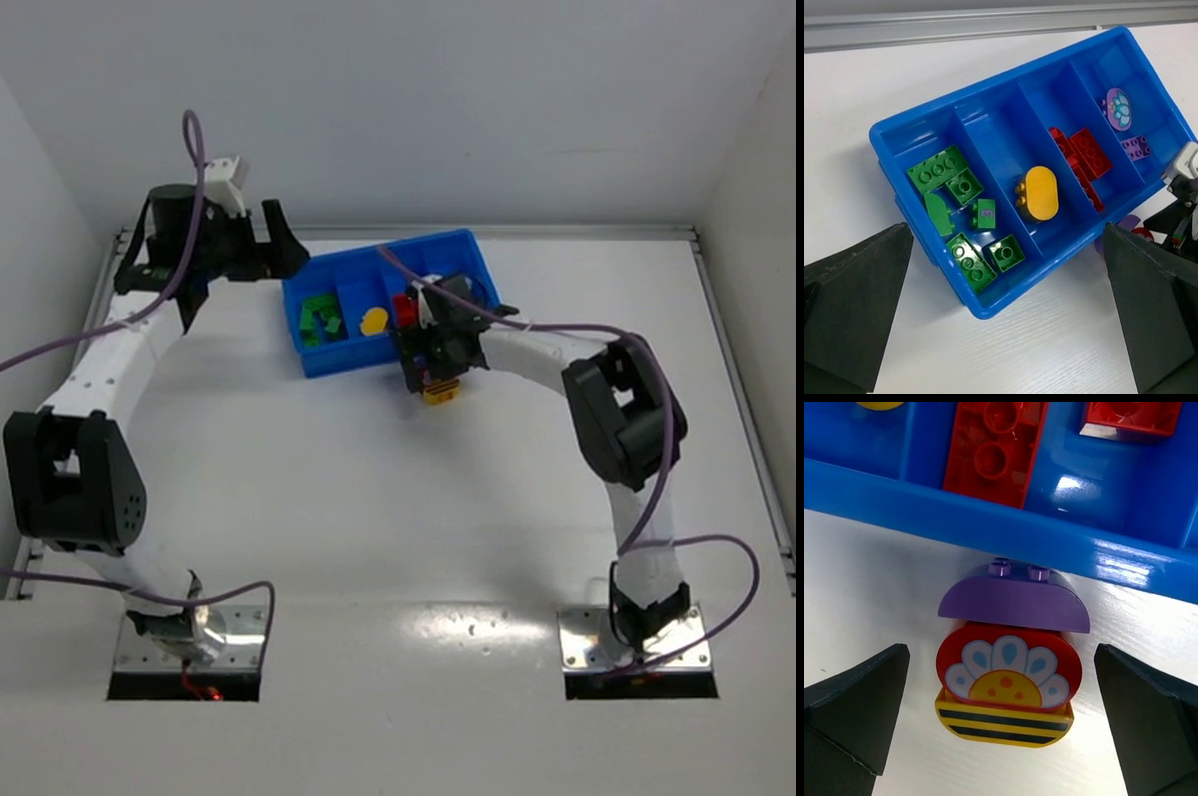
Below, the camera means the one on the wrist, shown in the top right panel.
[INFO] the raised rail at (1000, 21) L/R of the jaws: left
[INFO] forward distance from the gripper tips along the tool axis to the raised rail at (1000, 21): 41.5 cm
